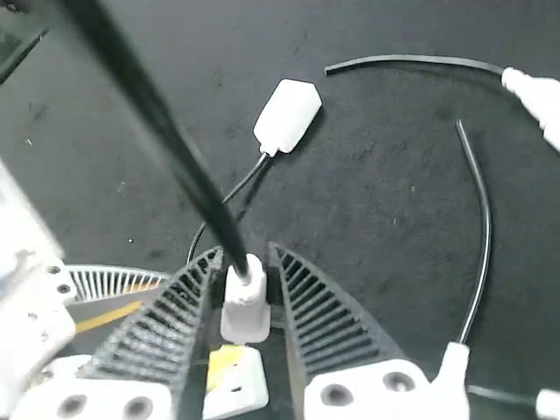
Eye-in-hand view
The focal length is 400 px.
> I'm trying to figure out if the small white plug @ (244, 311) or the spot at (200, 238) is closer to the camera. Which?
the small white plug @ (244, 311)
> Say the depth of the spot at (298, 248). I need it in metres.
0.248 metres
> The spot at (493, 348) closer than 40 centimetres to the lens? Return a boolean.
true
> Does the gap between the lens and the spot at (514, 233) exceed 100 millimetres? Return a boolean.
true
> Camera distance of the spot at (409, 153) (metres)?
0.247 metres
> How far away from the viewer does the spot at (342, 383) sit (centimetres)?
7.6 centimetres
